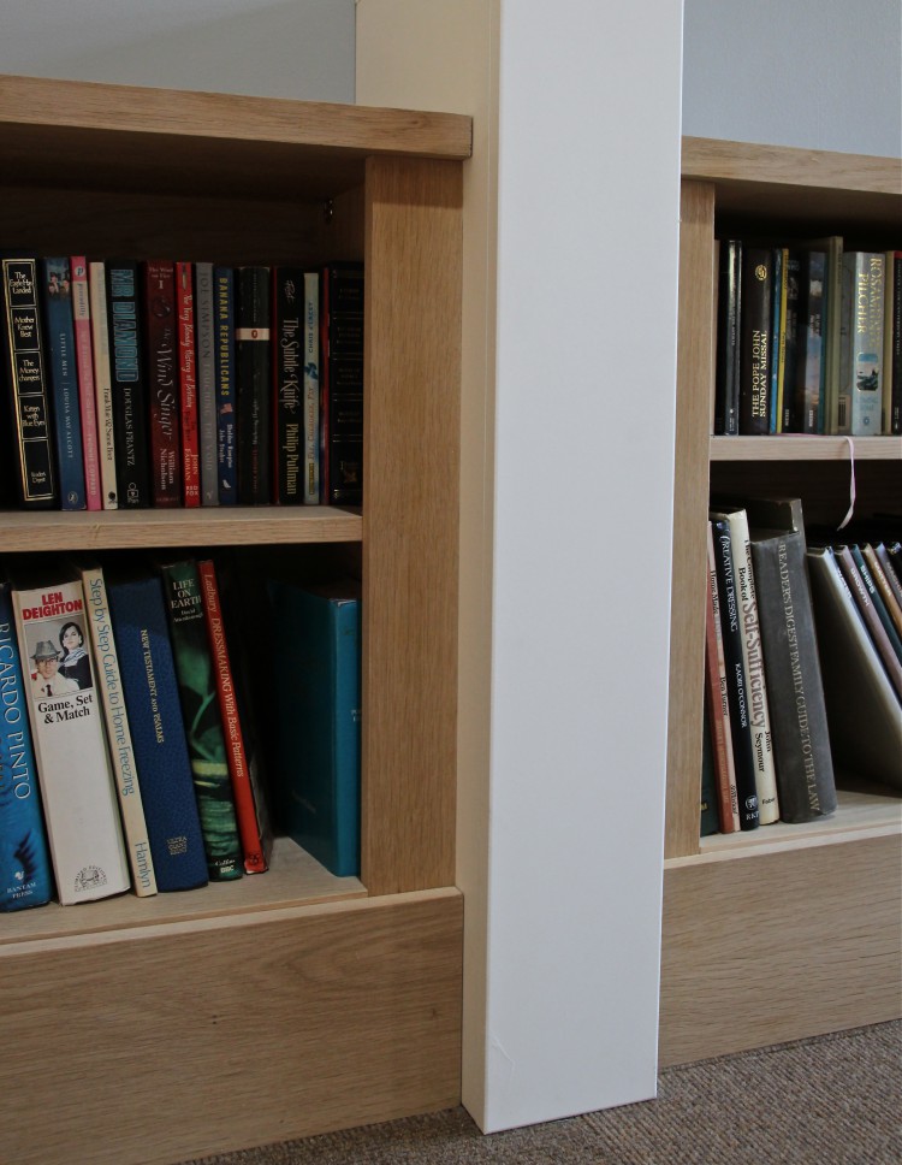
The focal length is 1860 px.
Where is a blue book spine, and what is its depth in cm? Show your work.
Position in the image: (158, 732)
Endpoints: (131, 580), (184, 888)
Size in the image = √((184 − 131)² + (888 − 580)²) = 313 px
Actual size ≈ 22.2 cm
Distance from the camera = focal length × actual size ÷ size in the image = 1860 × 22.2 ÷ 313 = 131.9 cm
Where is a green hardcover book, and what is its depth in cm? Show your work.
Position in the image: (203, 719)
Endpoints: (177, 562), (227, 877)
Size in the image = √((227 − 177)² + (877 − 562)²) = 319 px
Actual size ≈ 23.1 cm
Distance from the camera = focal length × actual size ÷ size in the image = 1860 × 23.1 ÷ 319 = 134.7 cm
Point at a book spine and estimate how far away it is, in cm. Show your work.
Position in the image: (119, 733)
Endpoints: (90, 567), (146, 897)
Size in the image = √((146 − 90)² + (897 − 567)²) = 335 px
Actual size ≈ 23.6 cm
Distance from the camera = focal length × actual size ÷ size in the image = 1860 × 23.6 ÷ 335 = 131.0 cm
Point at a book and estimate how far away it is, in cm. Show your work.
Position in the image: (70, 744)
Endpoints: (39, 568), (96, 898)
Size in the image = √((96 − 39)² + (898 − 568)²) = 335 px
Actual size ≈ 23.5 cm
Distance from the camera = focal length × actual size ÷ size in the image = 1860 × 23.5 ÷ 335 = 130.5 cm
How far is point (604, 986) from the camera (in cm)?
135.9
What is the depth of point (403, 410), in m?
1.317
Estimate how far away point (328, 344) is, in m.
1.386
